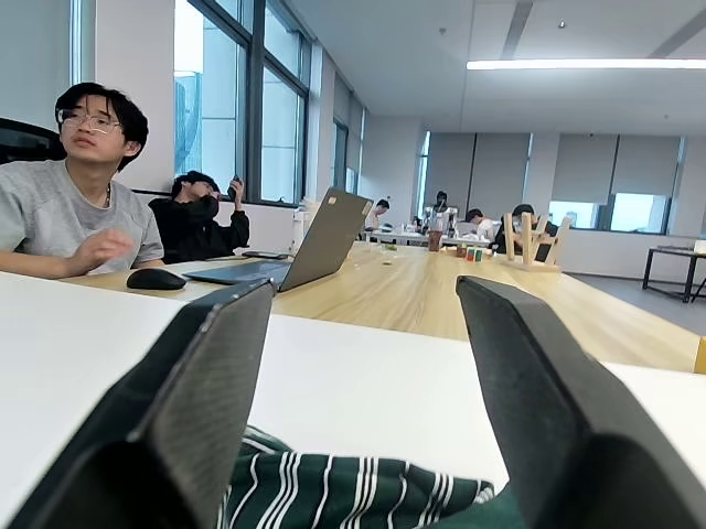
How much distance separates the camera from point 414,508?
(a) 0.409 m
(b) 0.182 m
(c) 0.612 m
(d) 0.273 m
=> b
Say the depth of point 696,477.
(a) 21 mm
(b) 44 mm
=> b
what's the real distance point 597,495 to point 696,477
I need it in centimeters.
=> 1.4 cm
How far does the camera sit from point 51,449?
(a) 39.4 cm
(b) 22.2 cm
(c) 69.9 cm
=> b
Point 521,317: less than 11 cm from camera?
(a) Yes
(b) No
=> a
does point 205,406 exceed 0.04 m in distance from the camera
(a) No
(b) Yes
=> b
